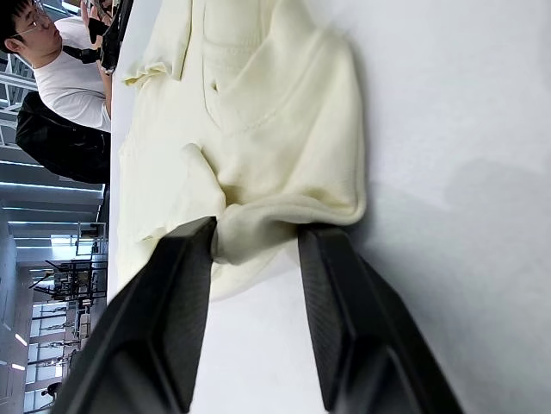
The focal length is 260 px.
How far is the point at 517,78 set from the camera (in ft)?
0.21

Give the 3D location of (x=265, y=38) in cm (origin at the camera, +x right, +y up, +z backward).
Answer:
(-0.4, 8.3, -12.0)

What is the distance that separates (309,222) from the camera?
79mm

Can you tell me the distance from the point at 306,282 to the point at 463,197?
1.83 inches

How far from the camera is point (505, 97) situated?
0.07 m

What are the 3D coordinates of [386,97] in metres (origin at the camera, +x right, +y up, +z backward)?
(0.036, 0.040, -0.086)

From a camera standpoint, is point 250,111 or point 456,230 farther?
point 250,111

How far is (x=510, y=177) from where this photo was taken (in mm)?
63

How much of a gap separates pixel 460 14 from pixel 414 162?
0.136ft

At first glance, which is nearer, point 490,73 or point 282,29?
point 490,73

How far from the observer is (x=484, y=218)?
6.5cm

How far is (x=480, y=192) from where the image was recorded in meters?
0.07

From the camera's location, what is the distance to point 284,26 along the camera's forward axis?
10.8cm

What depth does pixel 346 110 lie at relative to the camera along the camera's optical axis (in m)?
0.08

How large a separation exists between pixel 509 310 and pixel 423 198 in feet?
0.11

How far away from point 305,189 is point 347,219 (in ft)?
0.06

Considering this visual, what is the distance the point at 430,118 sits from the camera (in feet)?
0.24

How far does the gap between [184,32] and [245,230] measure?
23.7 cm

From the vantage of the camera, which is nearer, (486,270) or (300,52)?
(486,270)

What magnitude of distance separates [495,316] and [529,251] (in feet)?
0.06

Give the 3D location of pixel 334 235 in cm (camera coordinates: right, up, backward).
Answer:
(1.5, -0.4, -6.7)
